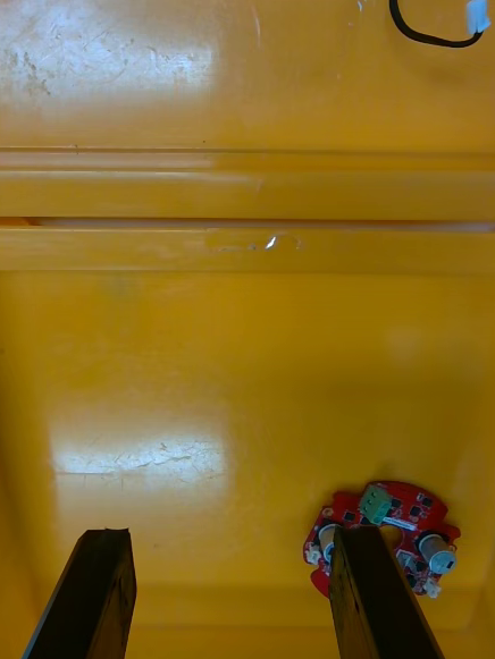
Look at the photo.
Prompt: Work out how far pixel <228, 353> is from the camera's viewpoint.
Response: Somewhere near 0.229 m.

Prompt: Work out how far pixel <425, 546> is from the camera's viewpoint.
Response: Somewhere near 0.264 m.

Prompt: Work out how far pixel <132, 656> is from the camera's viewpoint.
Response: Somewhere near 0.298 m.

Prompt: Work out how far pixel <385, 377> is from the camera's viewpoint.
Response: Somewhere near 0.235 m.

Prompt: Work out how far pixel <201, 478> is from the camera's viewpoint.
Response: Somewhere near 0.258 m.

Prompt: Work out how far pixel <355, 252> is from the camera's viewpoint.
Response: Somewhere near 0.146 m.

